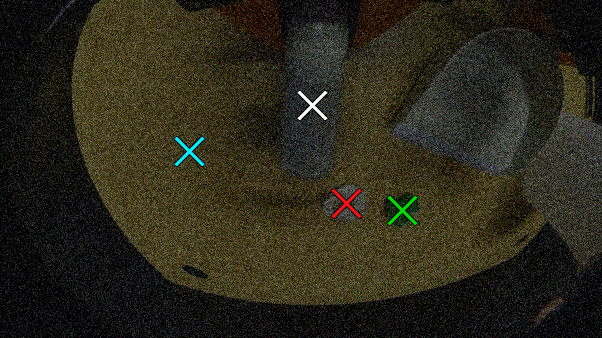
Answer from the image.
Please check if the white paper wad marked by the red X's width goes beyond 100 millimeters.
No.
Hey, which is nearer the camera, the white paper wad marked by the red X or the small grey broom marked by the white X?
The small grey broom.
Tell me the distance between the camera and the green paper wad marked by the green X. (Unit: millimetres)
216 millimeters.
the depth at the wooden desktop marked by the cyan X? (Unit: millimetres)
195 millimeters.
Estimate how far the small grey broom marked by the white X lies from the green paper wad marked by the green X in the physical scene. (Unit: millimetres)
174 millimeters.
